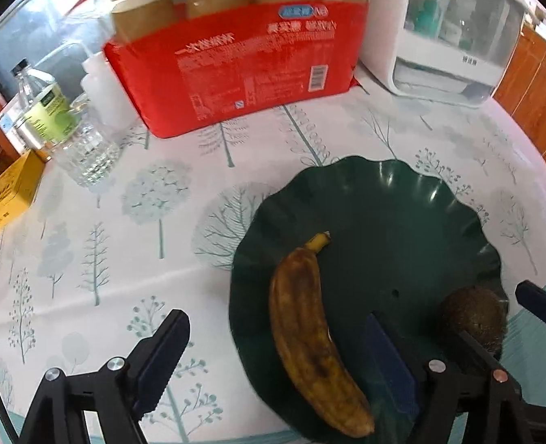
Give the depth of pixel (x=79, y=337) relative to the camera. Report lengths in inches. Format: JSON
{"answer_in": 6.6}

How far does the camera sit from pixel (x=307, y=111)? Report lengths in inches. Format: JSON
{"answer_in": 11.4}

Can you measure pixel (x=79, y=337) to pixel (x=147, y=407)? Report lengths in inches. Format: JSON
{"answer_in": 7.5}

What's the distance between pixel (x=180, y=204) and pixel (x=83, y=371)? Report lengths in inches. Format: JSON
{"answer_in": 7.7}

